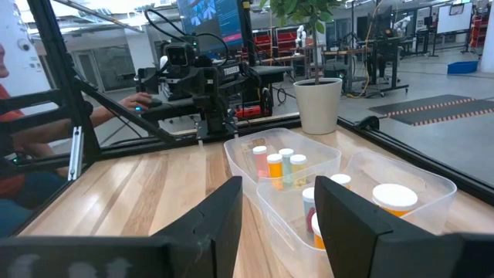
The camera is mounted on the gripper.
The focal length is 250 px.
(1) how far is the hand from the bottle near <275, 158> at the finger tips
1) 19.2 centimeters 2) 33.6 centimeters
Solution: 2
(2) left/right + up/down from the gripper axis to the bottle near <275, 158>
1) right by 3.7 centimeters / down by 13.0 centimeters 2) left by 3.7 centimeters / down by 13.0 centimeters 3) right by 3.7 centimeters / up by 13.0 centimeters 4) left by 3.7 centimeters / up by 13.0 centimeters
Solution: 1
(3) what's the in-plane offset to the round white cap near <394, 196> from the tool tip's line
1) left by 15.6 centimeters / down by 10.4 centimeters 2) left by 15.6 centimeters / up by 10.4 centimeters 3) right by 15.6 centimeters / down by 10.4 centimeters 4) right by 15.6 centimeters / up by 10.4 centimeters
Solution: 3
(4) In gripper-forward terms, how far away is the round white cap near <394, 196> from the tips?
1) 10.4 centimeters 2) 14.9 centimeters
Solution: 2
